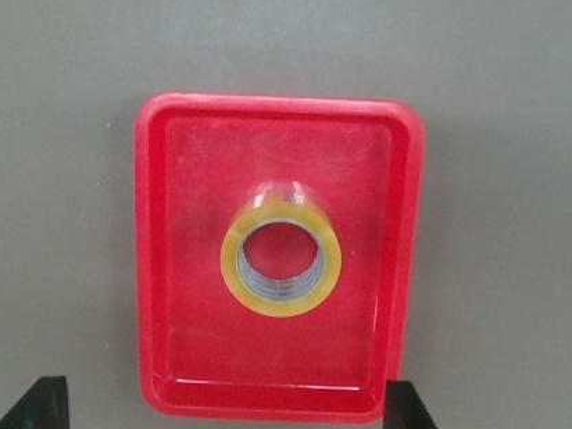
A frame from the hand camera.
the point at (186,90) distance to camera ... 50.4 cm
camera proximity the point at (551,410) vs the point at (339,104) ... The point at (339,104)
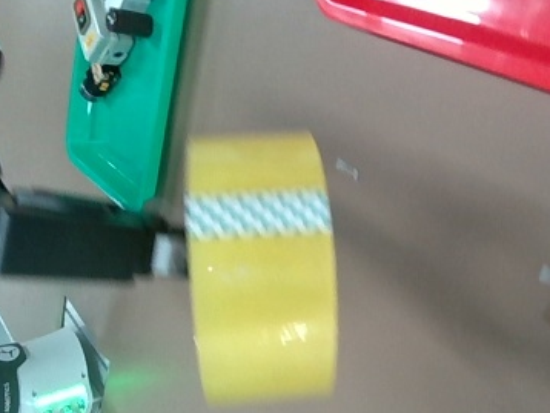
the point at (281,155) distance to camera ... 27.9 cm
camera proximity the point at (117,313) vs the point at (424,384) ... The point at (424,384)
